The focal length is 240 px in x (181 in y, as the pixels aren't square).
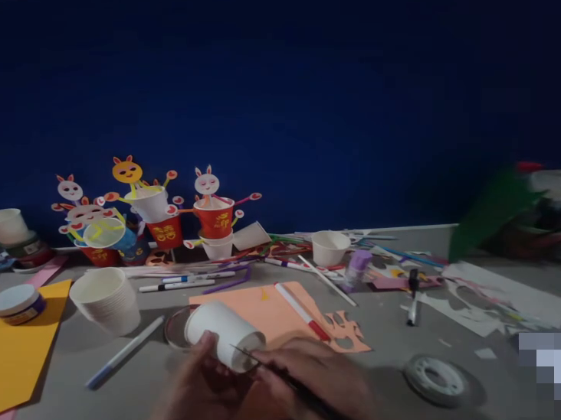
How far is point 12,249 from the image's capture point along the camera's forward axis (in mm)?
414

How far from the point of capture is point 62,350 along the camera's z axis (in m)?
0.32

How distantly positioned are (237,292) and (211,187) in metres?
0.26

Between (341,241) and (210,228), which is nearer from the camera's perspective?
(210,228)

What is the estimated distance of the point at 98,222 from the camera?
1.141 ft

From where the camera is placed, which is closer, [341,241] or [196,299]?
[196,299]

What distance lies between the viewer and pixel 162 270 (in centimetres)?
47.0

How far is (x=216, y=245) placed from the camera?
47.4 centimetres

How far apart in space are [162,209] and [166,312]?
226mm

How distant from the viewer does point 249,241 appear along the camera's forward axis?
0.53 meters

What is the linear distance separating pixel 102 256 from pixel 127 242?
12.0 centimetres

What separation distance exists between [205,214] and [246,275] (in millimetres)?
181

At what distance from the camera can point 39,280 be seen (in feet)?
1.38

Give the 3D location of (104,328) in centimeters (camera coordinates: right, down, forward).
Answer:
(-24.6, 22.3, 31.8)

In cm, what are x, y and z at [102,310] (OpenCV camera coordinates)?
(-23.3, 17.9, 29.7)

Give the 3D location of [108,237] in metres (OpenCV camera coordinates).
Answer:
(-0.301, 0.068, 0.387)

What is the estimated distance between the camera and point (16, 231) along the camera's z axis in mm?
394

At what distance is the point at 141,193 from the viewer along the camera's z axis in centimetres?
40.8

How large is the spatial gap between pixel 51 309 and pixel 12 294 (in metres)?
0.07

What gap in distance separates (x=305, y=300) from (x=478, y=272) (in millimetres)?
329
